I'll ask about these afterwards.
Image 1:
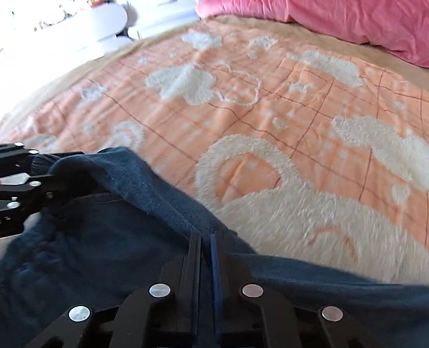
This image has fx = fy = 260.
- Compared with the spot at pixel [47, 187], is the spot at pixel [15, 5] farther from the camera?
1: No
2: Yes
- 2
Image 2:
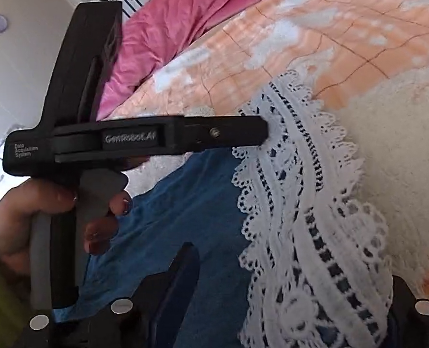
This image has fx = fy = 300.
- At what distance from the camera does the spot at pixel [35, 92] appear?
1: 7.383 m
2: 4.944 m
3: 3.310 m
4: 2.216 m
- 4
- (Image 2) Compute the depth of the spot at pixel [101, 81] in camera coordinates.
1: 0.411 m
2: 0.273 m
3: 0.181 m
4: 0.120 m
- 3
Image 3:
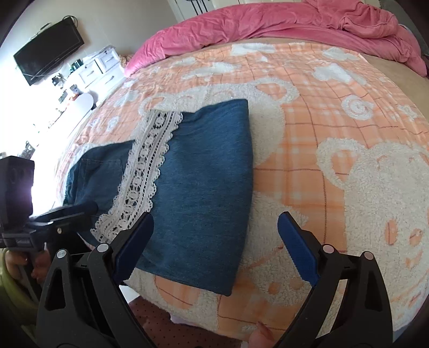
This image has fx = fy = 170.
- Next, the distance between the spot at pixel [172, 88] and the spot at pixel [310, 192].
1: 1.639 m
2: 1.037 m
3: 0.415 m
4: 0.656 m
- 3
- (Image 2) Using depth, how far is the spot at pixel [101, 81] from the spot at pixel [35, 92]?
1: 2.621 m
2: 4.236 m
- 1
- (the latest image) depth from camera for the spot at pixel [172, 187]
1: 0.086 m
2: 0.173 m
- 2
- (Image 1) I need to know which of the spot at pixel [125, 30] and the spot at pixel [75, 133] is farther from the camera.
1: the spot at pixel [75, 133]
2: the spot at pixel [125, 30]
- 2
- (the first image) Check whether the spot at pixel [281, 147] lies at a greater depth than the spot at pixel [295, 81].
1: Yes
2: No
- 2
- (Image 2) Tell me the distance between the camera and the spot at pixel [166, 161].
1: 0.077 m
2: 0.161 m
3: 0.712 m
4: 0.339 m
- 4
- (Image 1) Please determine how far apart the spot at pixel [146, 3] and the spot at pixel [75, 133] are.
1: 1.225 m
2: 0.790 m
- 1
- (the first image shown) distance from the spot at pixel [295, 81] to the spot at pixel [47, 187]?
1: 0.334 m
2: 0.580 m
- 1
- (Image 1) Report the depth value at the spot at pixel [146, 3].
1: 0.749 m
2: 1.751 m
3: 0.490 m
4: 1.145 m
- 4
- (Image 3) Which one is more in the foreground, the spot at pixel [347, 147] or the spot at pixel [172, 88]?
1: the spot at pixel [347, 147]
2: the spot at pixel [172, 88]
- 1
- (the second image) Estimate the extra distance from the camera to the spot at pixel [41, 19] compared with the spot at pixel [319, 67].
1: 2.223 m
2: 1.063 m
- 1
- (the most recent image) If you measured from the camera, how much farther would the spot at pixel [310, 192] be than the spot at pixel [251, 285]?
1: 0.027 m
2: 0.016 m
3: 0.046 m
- 1
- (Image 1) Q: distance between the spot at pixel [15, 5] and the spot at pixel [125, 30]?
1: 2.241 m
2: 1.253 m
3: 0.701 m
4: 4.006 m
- 3
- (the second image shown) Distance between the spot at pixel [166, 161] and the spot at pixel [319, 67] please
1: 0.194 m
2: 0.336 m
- 1
